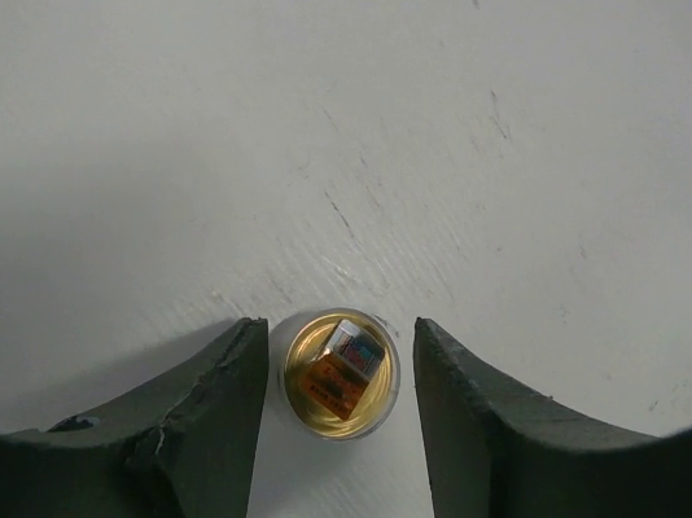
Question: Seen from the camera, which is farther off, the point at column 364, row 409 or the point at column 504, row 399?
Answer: The point at column 364, row 409.

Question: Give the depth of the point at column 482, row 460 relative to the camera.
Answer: 7.2 cm.

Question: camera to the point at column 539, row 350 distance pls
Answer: 19.7 cm.

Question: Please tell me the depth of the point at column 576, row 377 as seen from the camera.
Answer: 20.3 cm.

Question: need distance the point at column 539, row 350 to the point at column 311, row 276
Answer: 9.8 cm.

